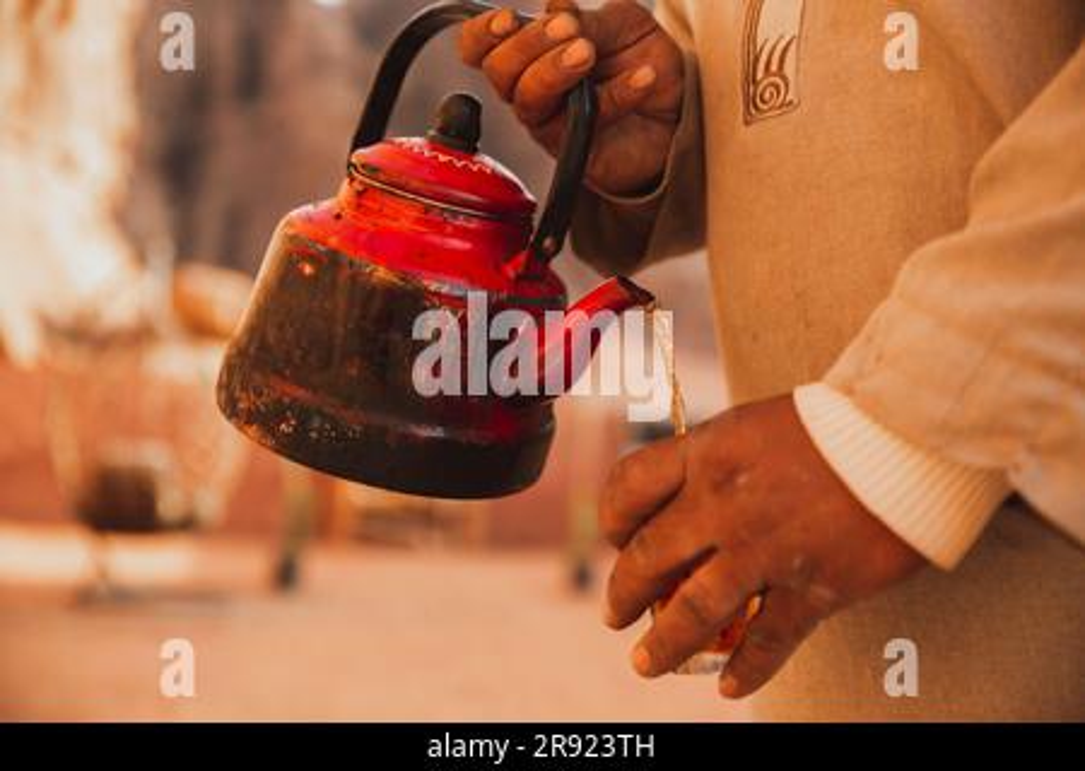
From this vantage point, how far off is the teapot lid in centimeters?
It's roughly 92 cm from the lens.
What's the depth of the sooty teapot base in this frame in centimeters?
86 cm or so.
Distance of the teapot body from the lens in centimeters?
It's roughly 86 cm from the lens.
what is distance of the ribbed knit cuff to the camera
[centimeters]
I'd estimate 74 cm.
How far back from the lens is point 517,206 in centimeters?
Roughly 92 cm from the viewpoint.
Let me know the depth of point 345,357. [centimeters]
Maybe 86 cm.
Where along the depth axis is point 796,152, counting from the camera in centimeters?
Point 796,152 sits about 93 cm away.
How far away does point 461,131 sit from the point where this was shot in centimeters?
I'd say 95 cm.
